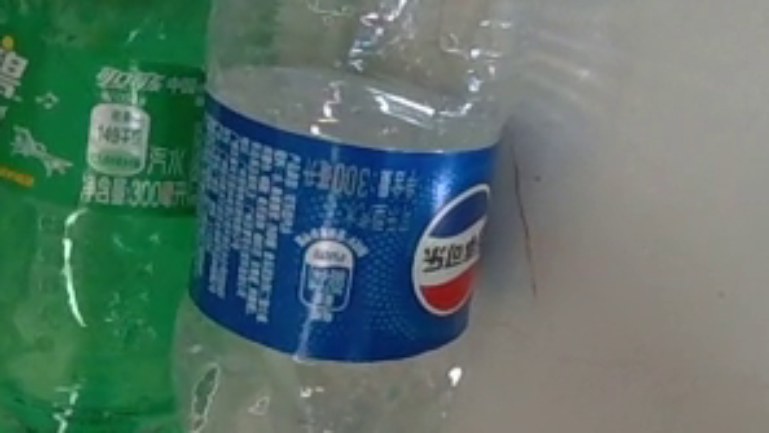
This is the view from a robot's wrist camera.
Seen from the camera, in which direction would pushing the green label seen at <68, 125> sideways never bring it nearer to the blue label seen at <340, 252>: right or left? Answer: Left
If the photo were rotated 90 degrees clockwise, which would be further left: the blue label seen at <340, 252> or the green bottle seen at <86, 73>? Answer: The blue label
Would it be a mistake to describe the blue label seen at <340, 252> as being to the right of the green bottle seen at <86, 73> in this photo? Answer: No
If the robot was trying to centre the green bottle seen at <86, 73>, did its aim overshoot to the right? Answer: Yes
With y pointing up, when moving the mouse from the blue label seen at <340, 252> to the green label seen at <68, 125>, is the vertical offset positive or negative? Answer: Positive
